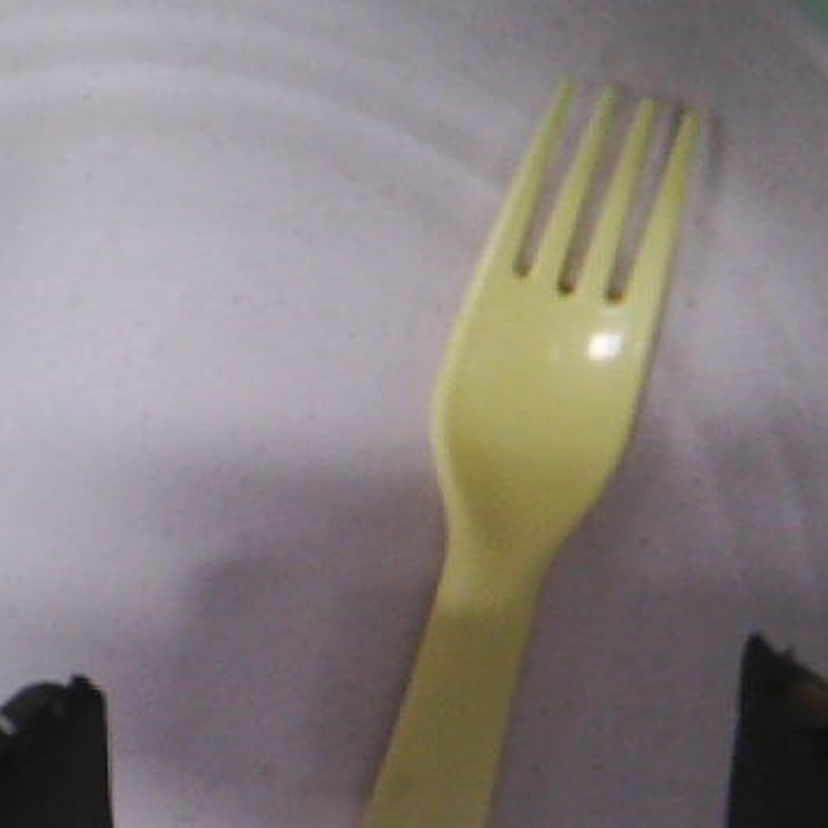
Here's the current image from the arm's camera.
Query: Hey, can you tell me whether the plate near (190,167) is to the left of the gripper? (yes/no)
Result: Yes
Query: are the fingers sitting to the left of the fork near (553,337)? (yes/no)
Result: Yes
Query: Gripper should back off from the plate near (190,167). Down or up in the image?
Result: Down
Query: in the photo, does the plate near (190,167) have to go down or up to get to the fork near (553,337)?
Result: Down
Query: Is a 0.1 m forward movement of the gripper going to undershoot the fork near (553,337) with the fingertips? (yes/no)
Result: No
